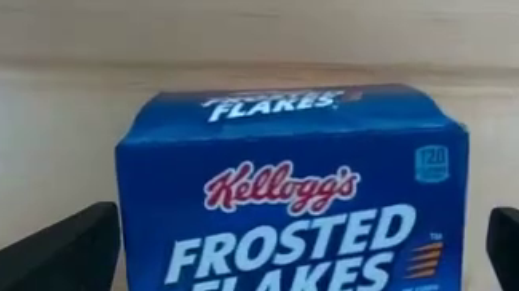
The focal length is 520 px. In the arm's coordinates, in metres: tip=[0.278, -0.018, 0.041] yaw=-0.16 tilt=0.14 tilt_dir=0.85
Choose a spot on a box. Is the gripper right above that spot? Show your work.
Box: pixel (294, 186)
Going straight down, the gripper lands at: (306, 226)
Offset right in the image ≈ -0.002 m
Offset up in the image ≈ 0.009 m
Image right, in the arm's axes = (cos(yaw), sin(yaw)) = (cos(-0.16), sin(-0.16)) = (0.987, -0.159)
Image up, in the arm's axes = (-sin(yaw), cos(yaw)) = (0.159, 0.987)
Move = offset right × image right + offset up × image up = -0.002 × (0.987, -0.159) + 0.009 × (0.159, 0.987) = (-0.001, 0.009) m
New position = tip + move = (0.278, -0.018) + (-0.001, 0.009) = (0.277, -0.009) m
Length of the move = √((-0.001)² + 0.009²) = 0.009 m
Lined up (within 0.02 m)? 0.009 < 0.02, so yes
